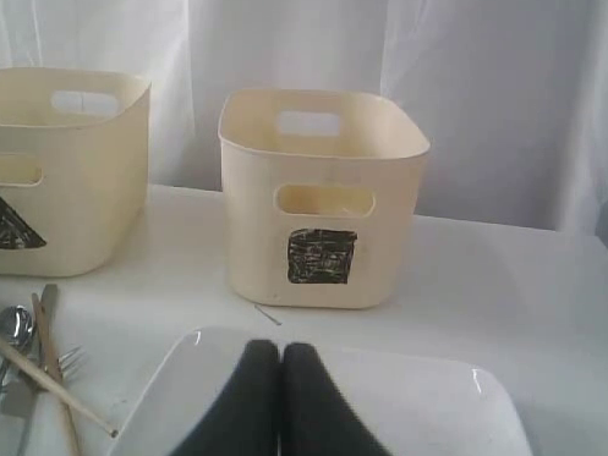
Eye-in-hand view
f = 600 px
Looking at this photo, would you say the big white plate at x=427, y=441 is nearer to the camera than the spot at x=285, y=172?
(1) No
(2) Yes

2

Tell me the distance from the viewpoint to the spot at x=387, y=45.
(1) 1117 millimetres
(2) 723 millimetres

2

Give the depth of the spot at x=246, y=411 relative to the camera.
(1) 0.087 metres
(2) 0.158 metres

1

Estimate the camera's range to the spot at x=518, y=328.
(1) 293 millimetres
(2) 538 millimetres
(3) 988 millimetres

2

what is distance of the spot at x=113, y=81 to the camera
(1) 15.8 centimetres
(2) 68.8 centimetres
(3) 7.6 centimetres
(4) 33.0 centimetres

2

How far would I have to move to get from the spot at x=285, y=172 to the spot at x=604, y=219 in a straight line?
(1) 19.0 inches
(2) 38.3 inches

1

